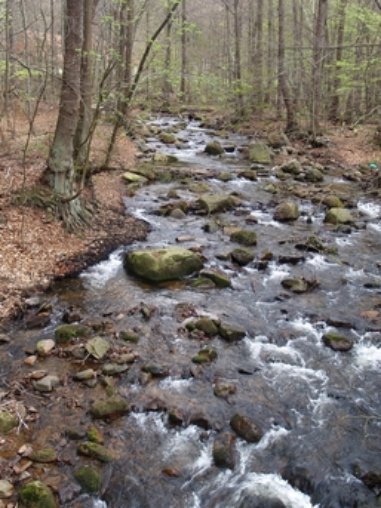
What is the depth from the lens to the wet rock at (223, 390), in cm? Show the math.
Opposite edges: (213, 388), (236, 388)
Real size parallel to the image plane ~ 36.1 cm
Apparent size = 236 - 213 = 23 px
Focal length ~ 470 px
Depth = focal length * real size / apparent size = 470 * 36.1 / 23 = 737.7 cm
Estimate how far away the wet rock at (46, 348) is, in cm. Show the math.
Opposite edges: (35, 345), (55, 345)
Real size parallel to the image plane ~ 32.2 cm
Apparent size = 55 - 35 = 20 px
Depth = focal length * real size / apparent size = 470 * 32.2 / 20 = 756.7 cm
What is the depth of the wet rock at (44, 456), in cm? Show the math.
Opposite edges: (28, 455), (57, 457)
Real size parallel to the image plane ~ 35.0 cm
Apparent size = sqrt((57 - 28)**2 + (457 - 455)**2) = 29 px
Depth = focal length * real size / apparent size = 470 * 35.0 / 29 = 567.2 cm
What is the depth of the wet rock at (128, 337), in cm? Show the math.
Opposite edges: (119, 333), (139, 339)
Real size parallel to the image plane ~ 36.8 cm
Apparent size = sqrt((139 - 119)**2 + (339 - 333)**2) = 21 px
Depth = focal length * real size / apparent size = 470 * 36.8 / 21 = 823.6 cm
